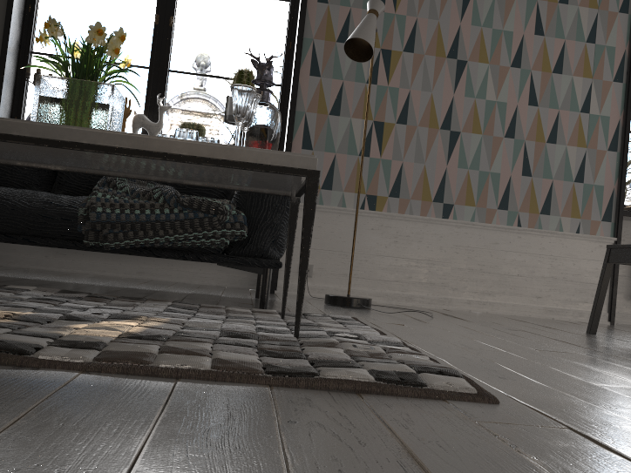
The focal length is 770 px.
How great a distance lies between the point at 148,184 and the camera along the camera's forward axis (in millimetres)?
3576

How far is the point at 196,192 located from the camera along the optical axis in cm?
382

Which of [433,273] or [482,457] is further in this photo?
[433,273]

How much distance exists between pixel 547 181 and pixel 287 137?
5.90 feet

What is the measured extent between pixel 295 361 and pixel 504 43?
415 centimetres

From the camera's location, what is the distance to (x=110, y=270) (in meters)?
5.16

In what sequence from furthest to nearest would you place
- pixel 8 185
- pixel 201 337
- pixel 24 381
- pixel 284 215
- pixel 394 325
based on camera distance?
pixel 8 185
pixel 284 215
pixel 394 325
pixel 201 337
pixel 24 381

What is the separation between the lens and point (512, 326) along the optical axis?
3.85 meters

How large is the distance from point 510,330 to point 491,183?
183 centimetres

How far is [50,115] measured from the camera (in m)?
2.26

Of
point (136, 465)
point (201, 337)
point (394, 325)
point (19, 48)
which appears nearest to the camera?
point (136, 465)

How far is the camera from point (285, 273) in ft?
8.98

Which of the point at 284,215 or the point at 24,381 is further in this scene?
the point at 284,215

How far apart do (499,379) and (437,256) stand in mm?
3362

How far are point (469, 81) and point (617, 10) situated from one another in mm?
1203

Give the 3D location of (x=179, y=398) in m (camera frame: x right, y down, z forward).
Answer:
(-0.20, 0.24, 1.17)

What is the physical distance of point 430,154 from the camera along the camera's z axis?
510 cm

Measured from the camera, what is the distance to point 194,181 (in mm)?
2671

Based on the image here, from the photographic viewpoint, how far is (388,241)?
5059 mm

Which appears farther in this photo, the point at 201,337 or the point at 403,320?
the point at 403,320

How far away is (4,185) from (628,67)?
13.3 feet

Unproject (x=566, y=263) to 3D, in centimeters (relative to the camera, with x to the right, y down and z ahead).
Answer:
(171, 18, 517)

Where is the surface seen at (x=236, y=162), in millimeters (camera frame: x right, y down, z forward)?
(-206, -194, 2031)
